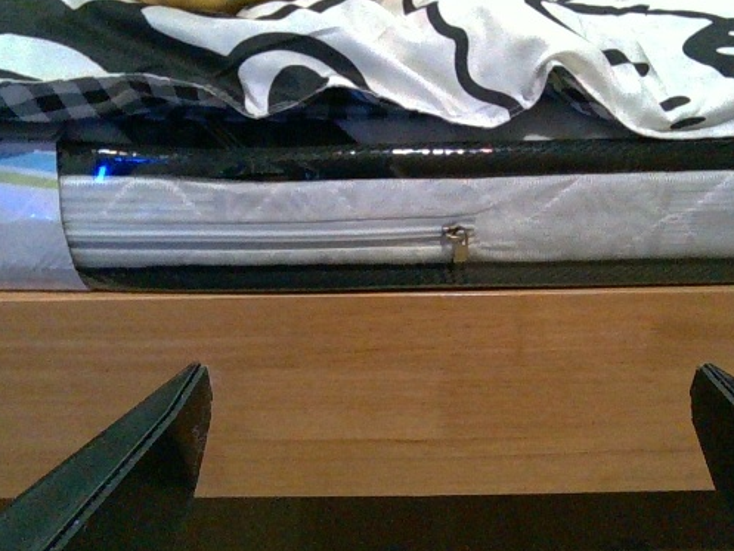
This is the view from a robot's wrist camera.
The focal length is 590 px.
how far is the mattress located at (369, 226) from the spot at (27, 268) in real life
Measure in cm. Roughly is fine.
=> 18 cm.
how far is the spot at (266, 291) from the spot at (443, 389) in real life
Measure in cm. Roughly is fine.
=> 12 cm.
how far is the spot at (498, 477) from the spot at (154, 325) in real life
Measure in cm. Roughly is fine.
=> 24 cm.
